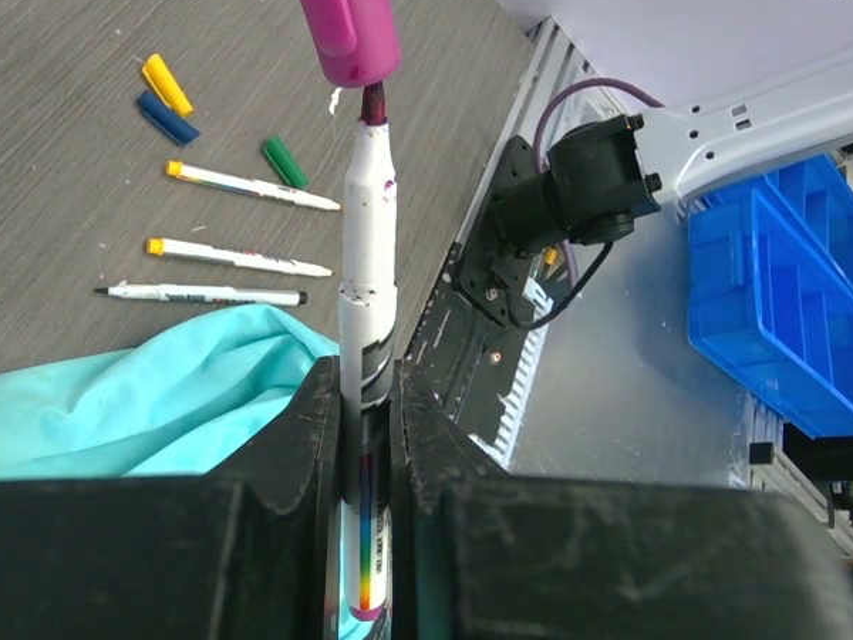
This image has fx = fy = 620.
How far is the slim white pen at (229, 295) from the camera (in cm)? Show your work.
Real span ≈ 13.2 cm
Opposite edges: (94, 290), (306, 298)
Span in the image = √((306 − 94)² + (298 − 290)²) = 212 px
Distance from the camera = focal length × real span ÷ span in the image = 620 × 13.2 ÷ 212 = 38.6 cm
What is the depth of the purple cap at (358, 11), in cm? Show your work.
Real span ≈ 1.1 cm
Opposite edges: (310, 27), (390, 1)
Span in the image = √((390 − 310)² + (27 − 1)²) = 84 px
Distance from the camera = focal length × real span ÷ span in the image = 620 × 1.1 ÷ 84 = 8.1 cm
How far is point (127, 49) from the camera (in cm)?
39.2
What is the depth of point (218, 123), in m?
0.419
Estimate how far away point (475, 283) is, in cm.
52.1
